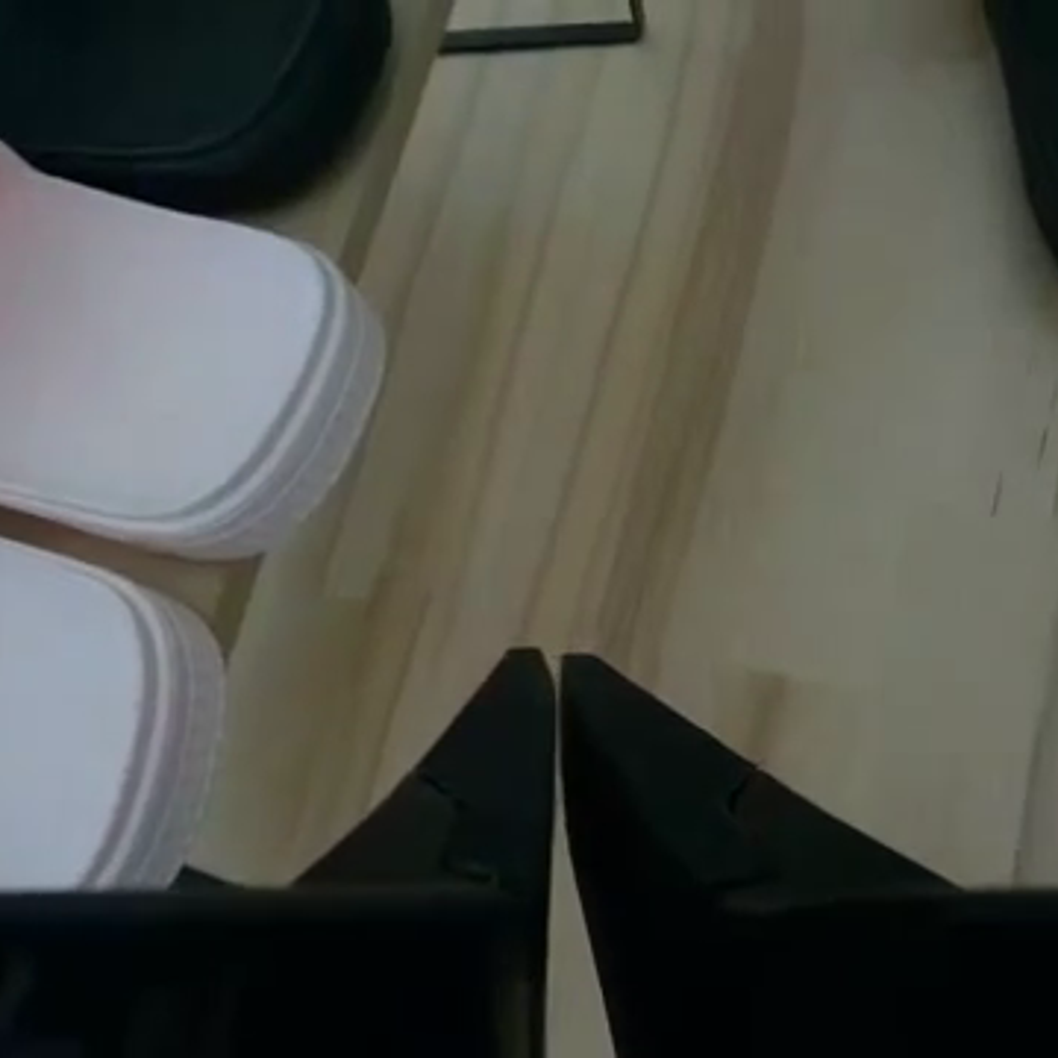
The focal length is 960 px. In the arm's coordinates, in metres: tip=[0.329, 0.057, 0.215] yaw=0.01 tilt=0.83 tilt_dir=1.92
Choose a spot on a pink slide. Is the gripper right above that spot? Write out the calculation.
Pink slide: pixel (27, 342)
Going straight down, the gripper lands at: (748, 862)
Offset right in the image ≈ -0.141 m
Offset up in the image ≈ 0.112 m
Image right, in the arm's axes = (cos(yaw), sin(yaw)) = (cos(0.01), sin(0.01)) = (1.000, 0.010)
Image up, in the arm's axes = (-sin(yaw), cos(yaw)) = (-0.010, 1.000)
Move = offset right * image right + offset up * image up = -0.141 * (1.000, 0.010) + 0.112 * (-0.010, 1.000) = (-0.142, 0.111) m
Goal = tip + move = (0.329, 0.057) + (-0.142, 0.111) = (0.187, 0.168) m
Length of the move = sqrt((-0.142)^2 + 0.111^2) = 0.180 m
Lined up (within 0.02 m)? 0.180 >= 0.02, so no
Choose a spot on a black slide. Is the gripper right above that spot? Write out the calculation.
Black slide: pixel (183, 104)
Going straight down, the gripper lands at: (748, 862)
Offset right in the image ≈ -0.103 m
Offset up in the image ≈ 0.177 m
Image right, in the arm's axes = (cos(yaw), sin(yaw)) = (cos(0.01), sin(0.01)) = (1.000, 0.010)
Image up, in the arm's axes = (-sin(yaw), cos(yaw)) = (-0.010, 1.000)
Move = offset right * image right + offset up * image up = -0.103 * (1.000, 0.010) + 0.177 * (-0.010, 1.000) = (-0.105, 0.176) m
Goal = tip + move = (0.329, 0.057) + (-0.105, 0.176) = (0.224, 0.233) m
Length of the move = sqrt((-0.105)^2 + 0.176^2) = 0.205 m
Lined up (within 0.02 m)? 0.205 >= 0.02, so no
